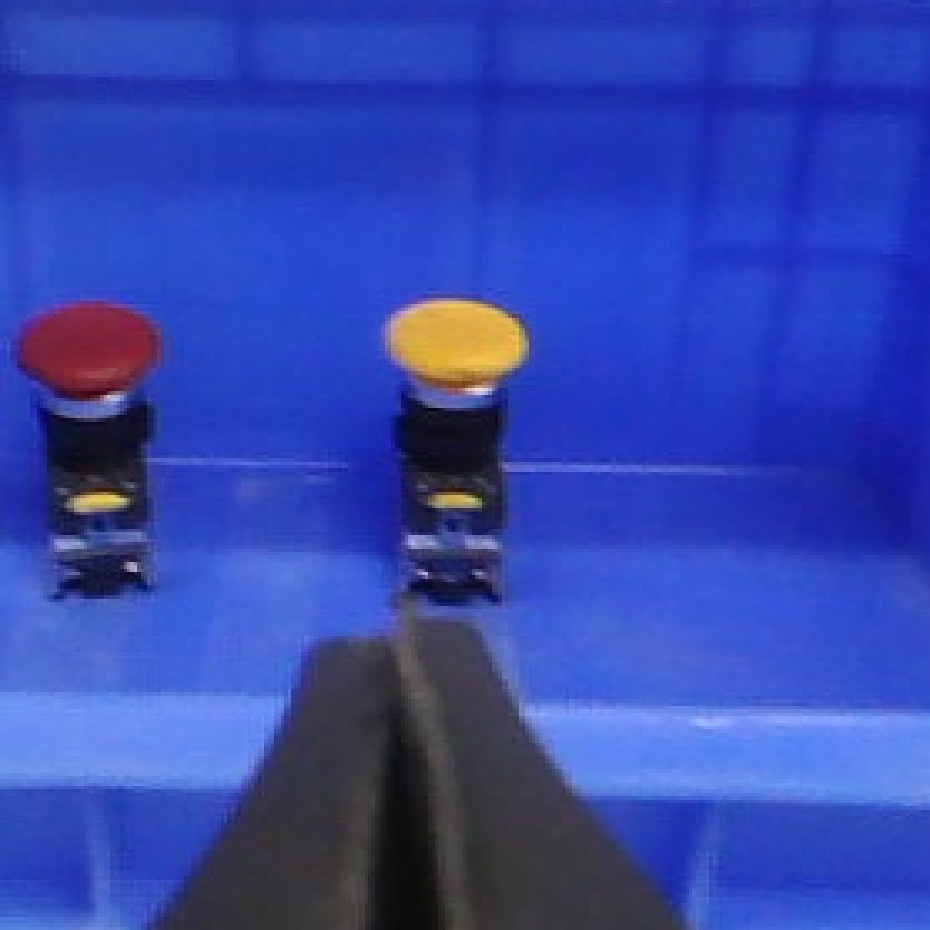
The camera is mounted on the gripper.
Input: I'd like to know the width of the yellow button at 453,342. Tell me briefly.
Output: 0.037 m wide.
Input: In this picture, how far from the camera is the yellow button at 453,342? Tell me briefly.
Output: Roughly 0.427 m from the viewpoint.
